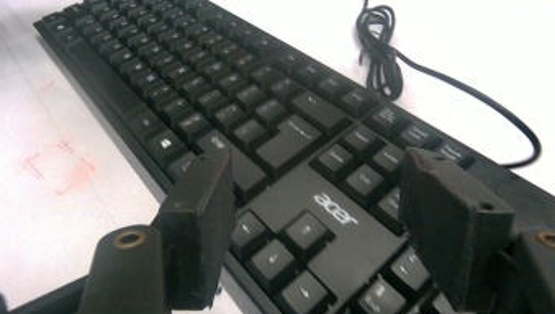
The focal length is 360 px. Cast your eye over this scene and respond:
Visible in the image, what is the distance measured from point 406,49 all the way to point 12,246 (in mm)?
282

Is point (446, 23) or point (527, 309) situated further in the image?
point (446, 23)

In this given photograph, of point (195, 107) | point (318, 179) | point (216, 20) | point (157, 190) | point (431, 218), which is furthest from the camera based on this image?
point (216, 20)

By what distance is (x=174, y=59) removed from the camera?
24.8 centimetres

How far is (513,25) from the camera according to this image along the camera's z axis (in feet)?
0.933

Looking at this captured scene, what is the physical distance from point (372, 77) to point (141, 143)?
157mm

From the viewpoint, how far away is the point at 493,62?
25.3 centimetres

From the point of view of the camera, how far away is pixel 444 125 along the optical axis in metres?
0.214

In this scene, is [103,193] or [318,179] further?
[103,193]

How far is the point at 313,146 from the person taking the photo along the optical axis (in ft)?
0.608

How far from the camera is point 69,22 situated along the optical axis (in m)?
0.307

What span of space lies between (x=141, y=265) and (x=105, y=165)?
0.173 metres

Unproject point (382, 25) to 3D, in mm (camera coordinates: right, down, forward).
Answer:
(87, -109, 291)

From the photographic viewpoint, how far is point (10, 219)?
0.194 m

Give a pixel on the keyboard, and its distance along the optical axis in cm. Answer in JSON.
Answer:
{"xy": [185, 64], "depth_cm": 25.0}

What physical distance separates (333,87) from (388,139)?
0.157 ft

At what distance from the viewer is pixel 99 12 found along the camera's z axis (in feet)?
1.011

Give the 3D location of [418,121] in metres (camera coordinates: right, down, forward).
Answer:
(0.076, -0.019, 0.190)
